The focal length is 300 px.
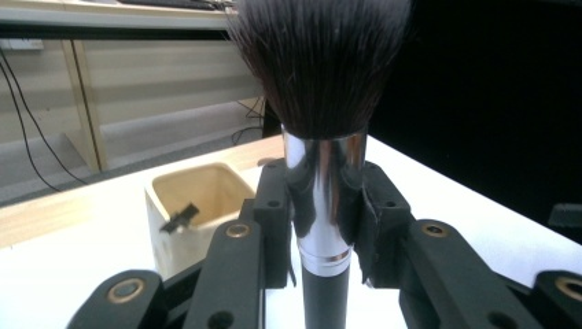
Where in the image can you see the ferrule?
(323, 199)

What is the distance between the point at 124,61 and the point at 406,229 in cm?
147.1

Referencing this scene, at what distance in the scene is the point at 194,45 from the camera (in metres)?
1.437

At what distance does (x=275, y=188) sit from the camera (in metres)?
0.086

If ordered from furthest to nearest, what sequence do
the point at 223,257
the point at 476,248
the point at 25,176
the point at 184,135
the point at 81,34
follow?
the point at 184,135 → the point at 25,176 → the point at 81,34 → the point at 476,248 → the point at 223,257

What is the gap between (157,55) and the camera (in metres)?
1.341

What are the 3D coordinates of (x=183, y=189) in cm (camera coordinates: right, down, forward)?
(-10.1, 2.5, 27.9)

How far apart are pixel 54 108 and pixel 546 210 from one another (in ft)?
5.577

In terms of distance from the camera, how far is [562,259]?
41.3cm

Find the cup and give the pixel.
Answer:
(195, 206)

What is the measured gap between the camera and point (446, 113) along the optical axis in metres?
0.961

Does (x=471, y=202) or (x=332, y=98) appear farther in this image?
(x=471, y=202)

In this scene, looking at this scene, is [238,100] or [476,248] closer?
[476,248]

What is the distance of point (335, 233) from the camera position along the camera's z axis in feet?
0.290

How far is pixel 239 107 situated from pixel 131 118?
0.746 meters

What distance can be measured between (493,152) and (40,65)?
5.083 ft

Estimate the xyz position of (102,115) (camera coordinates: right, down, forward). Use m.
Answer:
(-0.831, -0.212, 1.304)

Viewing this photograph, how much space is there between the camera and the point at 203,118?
181.5 cm

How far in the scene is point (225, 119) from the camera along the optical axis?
1.964 metres
